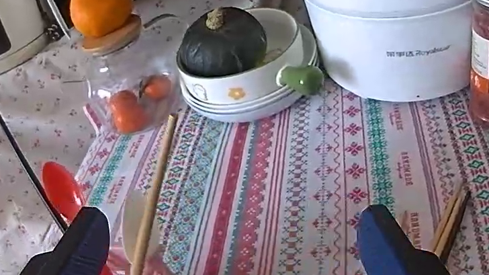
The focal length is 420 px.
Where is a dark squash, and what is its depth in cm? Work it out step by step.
Pixel: (223, 42)
Endpoints: (181, 42), (266, 42)
Apparent size = 266 - 181 = 85 px
True size ≈ 9.7 cm
Depth = focal length * true size / apparent size = 420 * 9.7 / 85 = 47.9 cm
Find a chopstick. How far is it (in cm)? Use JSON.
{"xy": [144, 233], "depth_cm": 22.6}
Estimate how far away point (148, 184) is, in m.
0.45
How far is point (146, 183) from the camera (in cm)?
44.7
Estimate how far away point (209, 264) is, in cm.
34.5
